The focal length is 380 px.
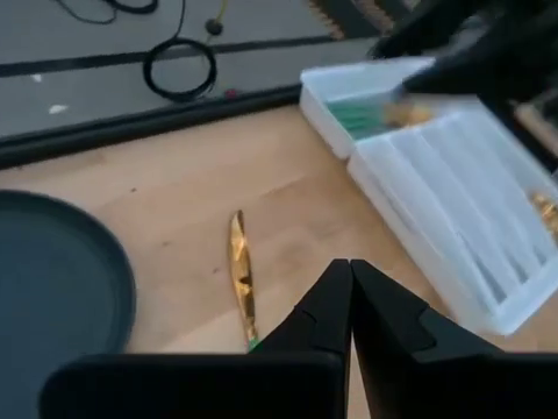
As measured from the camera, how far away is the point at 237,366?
0.113ft

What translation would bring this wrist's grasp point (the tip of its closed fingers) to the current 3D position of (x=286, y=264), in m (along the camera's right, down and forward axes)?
(-0.011, 0.036, 0.273)

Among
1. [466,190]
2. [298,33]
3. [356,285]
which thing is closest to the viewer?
[356,285]

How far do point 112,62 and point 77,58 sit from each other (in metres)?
0.13

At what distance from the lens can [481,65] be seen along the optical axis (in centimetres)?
21.7

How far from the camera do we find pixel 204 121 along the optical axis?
449 mm

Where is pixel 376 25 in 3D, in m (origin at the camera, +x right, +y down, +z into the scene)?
(0.706, -1.335, 2.677)

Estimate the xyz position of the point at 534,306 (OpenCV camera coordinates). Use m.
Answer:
(0.291, 0.111, 0.401)

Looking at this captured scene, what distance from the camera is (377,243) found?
0.43 metres

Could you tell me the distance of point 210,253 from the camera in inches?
14.33

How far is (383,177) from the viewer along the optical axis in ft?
1.45

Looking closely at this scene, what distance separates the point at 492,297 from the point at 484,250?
7.1 centimetres

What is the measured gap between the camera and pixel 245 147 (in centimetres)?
45.1

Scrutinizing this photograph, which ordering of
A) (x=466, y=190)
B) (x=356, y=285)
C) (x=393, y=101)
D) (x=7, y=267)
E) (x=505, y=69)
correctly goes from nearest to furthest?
(x=356, y=285), (x=505, y=69), (x=7, y=267), (x=466, y=190), (x=393, y=101)

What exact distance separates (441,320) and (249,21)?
239.5cm

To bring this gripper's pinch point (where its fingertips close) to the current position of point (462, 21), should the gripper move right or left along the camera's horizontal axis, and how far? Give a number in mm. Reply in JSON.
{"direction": "right", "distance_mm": 112}

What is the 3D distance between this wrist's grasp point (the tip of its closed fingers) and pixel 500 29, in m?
0.20

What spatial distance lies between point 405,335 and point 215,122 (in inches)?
16.82

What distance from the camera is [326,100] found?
1.722ft

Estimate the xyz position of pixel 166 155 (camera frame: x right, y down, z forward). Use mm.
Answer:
(-118, -57, 412)

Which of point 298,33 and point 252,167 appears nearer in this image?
point 252,167

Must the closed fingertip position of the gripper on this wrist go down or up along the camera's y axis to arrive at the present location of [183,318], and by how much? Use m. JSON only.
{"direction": "down", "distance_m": 0.072}

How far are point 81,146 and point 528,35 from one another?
37.8 centimetres

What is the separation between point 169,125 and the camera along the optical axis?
0.42 meters

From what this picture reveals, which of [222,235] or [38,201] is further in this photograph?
[222,235]

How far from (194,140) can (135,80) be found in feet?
4.62

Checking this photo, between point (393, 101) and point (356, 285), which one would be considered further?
point (393, 101)
